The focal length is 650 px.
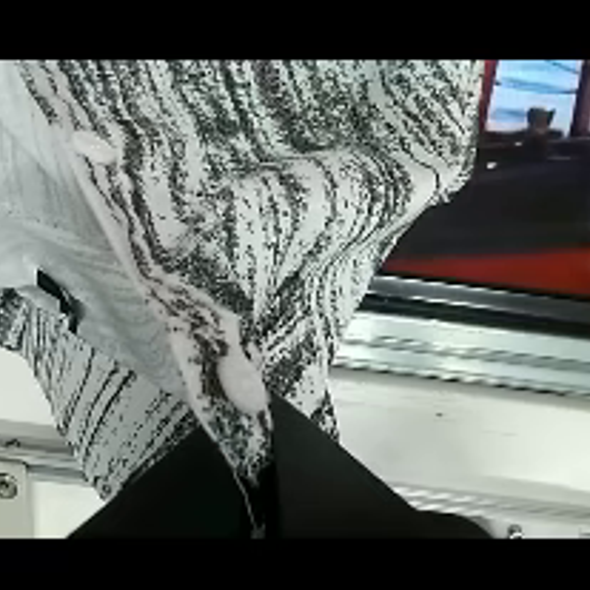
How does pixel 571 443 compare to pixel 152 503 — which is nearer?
pixel 152 503

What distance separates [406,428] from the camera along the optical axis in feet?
1.436

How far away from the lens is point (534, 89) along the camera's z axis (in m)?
0.360

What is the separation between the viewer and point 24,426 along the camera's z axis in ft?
1.422

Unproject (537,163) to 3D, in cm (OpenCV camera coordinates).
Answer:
(13.3, -7.2, 37.4)

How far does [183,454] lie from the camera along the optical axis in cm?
11.3

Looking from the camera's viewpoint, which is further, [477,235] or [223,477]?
[477,235]

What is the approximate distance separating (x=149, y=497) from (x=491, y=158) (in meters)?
0.320

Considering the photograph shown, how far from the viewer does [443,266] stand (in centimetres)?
39.6

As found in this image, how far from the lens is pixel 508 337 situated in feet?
1.356

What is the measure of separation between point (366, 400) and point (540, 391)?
11.0 centimetres

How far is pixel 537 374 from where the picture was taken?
1.387 ft

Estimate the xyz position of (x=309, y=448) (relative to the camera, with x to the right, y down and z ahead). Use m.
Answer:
(0.003, 0.028, 0.117)

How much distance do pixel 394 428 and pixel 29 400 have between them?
246 mm

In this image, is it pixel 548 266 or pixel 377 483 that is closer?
pixel 377 483

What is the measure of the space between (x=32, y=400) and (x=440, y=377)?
271mm

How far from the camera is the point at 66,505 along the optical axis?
10.2 centimetres

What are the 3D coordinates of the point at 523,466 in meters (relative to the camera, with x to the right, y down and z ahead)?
(0.154, 0.116, 0.447)

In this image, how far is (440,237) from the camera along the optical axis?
389mm

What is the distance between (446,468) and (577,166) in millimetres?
209

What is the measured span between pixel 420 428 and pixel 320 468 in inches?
13.53
